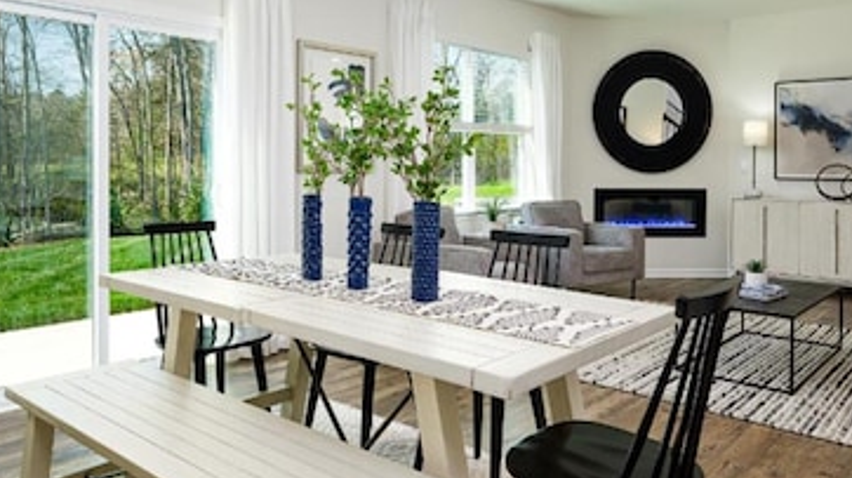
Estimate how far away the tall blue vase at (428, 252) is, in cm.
235.4
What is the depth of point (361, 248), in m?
2.541
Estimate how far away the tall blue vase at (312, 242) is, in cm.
276.2
